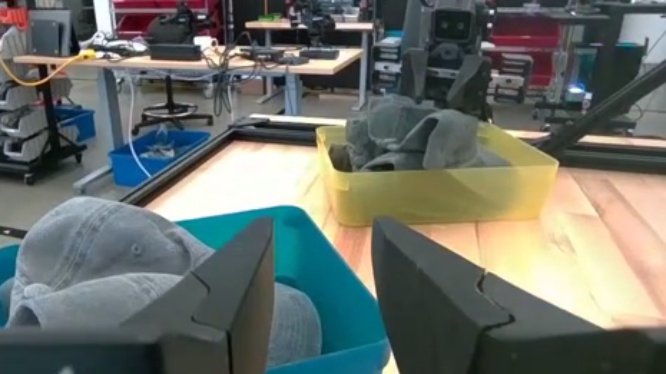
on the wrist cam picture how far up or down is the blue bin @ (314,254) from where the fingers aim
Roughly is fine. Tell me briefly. Looks like 150 mm down.
